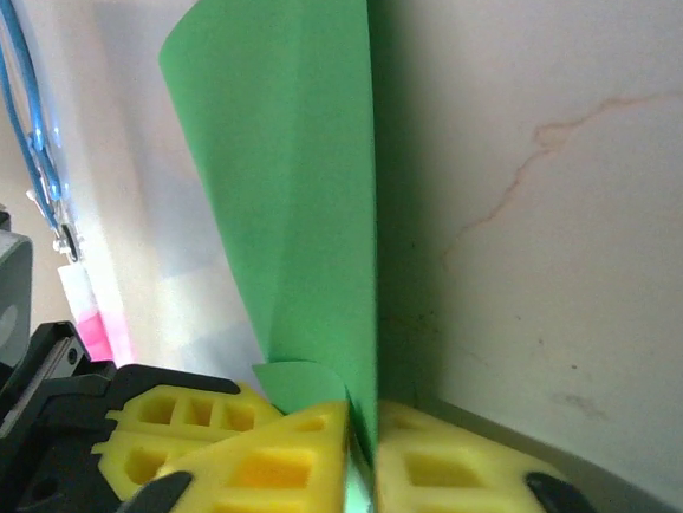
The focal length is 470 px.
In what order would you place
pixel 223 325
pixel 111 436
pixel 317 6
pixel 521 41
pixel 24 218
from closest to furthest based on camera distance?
pixel 521 41 < pixel 317 6 < pixel 111 436 < pixel 223 325 < pixel 24 218

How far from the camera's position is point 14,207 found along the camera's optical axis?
61.8 centimetres

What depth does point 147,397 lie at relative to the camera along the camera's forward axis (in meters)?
0.143

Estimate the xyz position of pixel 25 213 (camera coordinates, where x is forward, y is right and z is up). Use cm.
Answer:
(62.5, -42.2, 5.8)

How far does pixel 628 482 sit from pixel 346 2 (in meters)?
0.088

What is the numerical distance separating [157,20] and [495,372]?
0.153m

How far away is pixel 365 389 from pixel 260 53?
0.080 meters

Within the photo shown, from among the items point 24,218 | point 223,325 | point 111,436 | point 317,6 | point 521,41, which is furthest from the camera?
point 24,218

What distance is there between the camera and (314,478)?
63mm

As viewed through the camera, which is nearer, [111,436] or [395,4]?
[395,4]

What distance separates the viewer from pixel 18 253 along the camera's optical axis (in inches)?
4.31

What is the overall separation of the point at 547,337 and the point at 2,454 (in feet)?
0.443

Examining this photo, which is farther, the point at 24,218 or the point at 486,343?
the point at 24,218

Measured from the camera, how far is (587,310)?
0.063 meters

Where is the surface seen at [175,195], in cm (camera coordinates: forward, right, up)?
(19.3, -6.9, 2.5)

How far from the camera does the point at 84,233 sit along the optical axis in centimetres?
44.0

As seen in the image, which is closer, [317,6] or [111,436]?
[317,6]

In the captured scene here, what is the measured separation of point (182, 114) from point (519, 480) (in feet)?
0.474

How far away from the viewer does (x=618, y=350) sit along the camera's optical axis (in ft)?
0.201

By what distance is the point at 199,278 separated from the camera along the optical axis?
0.651ft

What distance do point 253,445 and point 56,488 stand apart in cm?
8.5

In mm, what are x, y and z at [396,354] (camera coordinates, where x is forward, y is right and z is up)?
(102, 12, -21)

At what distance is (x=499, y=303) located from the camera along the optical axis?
0.075 metres
